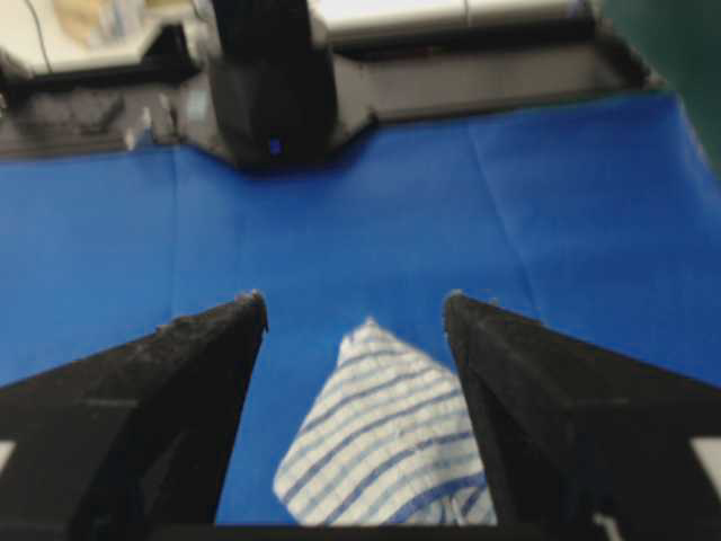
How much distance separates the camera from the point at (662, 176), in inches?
It's 25.3in away.

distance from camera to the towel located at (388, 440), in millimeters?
Close to 414mm.

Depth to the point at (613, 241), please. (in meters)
Maybe 0.589m.

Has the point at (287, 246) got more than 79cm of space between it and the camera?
no

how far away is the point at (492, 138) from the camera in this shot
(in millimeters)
Roughly 695mm.

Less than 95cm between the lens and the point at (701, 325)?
yes

